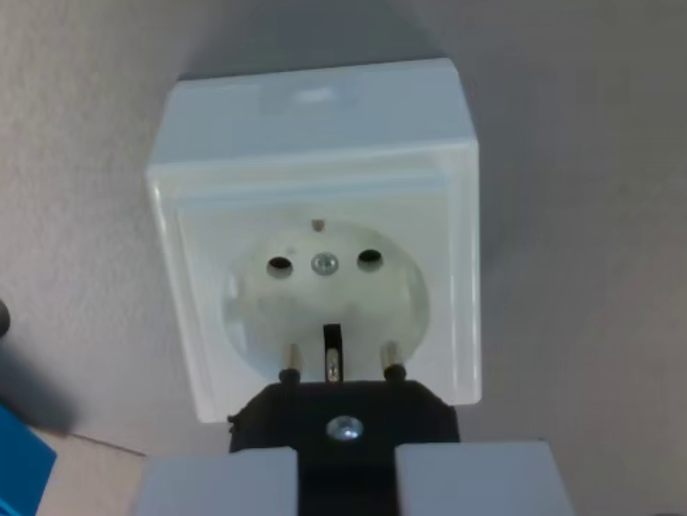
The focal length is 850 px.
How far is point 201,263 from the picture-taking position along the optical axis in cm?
16.0

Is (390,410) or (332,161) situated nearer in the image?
(390,410)

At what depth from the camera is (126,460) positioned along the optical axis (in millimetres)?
249

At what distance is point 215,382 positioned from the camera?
173 mm

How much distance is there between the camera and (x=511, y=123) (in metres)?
0.20

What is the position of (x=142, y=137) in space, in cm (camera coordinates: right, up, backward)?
(-4.6, 2.7, -19.7)

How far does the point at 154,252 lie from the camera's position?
21.2cm

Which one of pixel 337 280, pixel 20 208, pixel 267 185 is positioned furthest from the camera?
pixel 20 208

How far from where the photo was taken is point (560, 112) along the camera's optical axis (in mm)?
196

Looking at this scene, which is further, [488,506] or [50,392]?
[50,392]

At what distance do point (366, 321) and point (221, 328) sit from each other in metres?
0.03

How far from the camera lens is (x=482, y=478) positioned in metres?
0.10

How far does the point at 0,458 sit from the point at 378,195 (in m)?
0.13

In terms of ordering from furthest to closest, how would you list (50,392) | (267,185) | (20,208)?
(50,392)
(20,208)
(267,185)

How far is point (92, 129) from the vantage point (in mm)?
196

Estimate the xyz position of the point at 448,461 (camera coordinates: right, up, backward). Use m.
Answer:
(0.013, -0.024, -0.106)

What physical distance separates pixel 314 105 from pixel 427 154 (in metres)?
0.03

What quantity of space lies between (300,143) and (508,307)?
0.289 ft

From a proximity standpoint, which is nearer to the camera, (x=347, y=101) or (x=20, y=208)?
(x=347, y=101)

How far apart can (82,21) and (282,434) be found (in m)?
0.11

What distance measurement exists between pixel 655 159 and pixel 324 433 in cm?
12.4

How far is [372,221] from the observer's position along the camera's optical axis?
0.513 feet

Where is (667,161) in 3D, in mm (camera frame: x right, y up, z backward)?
(74, 22, -203)
